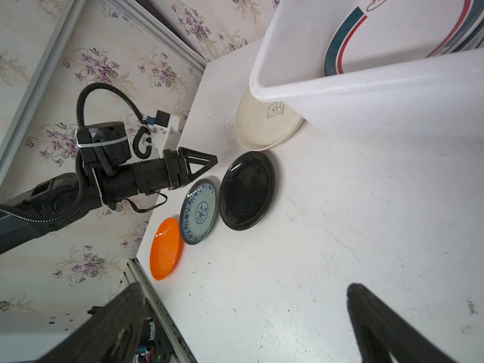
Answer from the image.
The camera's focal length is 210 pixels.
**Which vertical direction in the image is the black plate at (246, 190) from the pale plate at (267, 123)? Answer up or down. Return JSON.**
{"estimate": "down"}

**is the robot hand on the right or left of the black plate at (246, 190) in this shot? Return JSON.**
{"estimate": "left"}

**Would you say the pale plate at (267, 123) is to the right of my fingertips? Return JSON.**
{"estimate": true}

